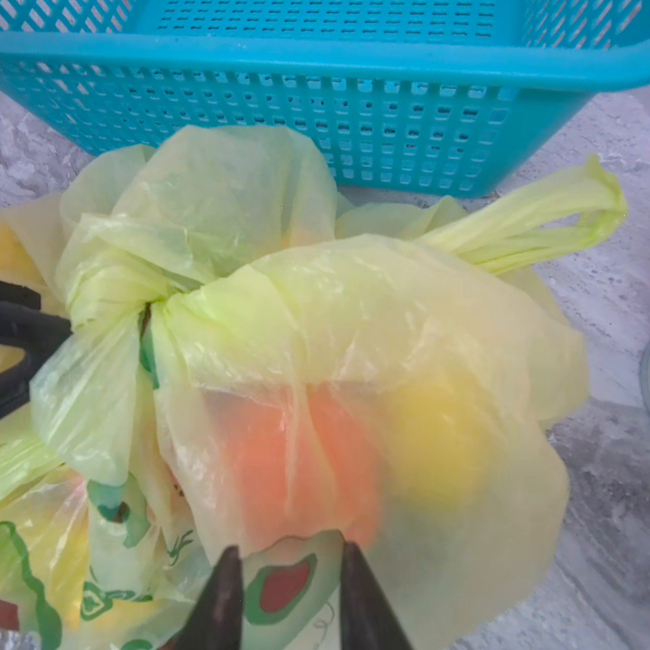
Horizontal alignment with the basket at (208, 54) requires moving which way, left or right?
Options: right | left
left
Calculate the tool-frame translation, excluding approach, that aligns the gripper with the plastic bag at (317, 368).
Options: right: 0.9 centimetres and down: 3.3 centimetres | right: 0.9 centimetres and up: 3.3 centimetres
right: 0.9 centimetres and up: 3.3 centimetres
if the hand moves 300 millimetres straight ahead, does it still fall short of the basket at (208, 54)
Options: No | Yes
No
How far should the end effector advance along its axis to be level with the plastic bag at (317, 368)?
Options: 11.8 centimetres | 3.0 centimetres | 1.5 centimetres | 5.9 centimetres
3.0 centimetres
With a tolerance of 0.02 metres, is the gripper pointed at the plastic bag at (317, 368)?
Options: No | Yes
No
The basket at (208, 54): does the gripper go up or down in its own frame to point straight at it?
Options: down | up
up
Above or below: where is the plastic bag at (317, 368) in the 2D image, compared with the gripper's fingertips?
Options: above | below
above
